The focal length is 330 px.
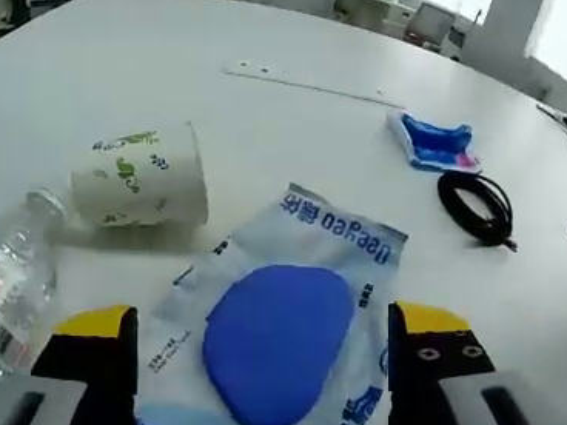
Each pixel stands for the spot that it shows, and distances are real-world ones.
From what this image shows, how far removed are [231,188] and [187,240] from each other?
6.5 centimetres

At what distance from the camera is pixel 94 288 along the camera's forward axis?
169mm

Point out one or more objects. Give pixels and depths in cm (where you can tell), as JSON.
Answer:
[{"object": "white worktop", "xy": [68, 93], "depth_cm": 29.6}, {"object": "blue-and-white pouch", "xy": [276, 342], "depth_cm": 16.8}, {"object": "black coiled cable", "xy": [478, 207]}, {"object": "small blue packet", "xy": [435, 142], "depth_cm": 38.3}, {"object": "paper cup", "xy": [140, 176], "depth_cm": 17.2}]

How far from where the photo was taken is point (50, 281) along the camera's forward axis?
14.8cm

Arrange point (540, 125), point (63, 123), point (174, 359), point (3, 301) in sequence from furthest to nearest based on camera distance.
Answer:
point (540, 125) > point (63, 123) > point (174, 359) > point (3, 301)

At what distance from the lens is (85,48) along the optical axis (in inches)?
15.29

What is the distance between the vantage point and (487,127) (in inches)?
21.76

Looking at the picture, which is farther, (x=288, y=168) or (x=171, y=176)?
(x=288, y=168)

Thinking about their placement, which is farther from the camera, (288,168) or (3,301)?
(288,168)

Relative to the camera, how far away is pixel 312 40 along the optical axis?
63.7 cm

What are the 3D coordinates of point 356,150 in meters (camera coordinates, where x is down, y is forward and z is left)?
(-0.067, 0.349, -0.081)

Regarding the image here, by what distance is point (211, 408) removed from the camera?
14.0 centimetres

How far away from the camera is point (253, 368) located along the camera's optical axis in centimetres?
15.4

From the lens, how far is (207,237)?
0.721 ft

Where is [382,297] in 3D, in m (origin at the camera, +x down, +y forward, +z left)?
(0.060, 0.212, -0.068)

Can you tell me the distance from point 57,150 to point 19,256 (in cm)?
15.9

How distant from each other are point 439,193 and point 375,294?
17.4 centimetres

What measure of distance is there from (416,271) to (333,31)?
745 millimetres
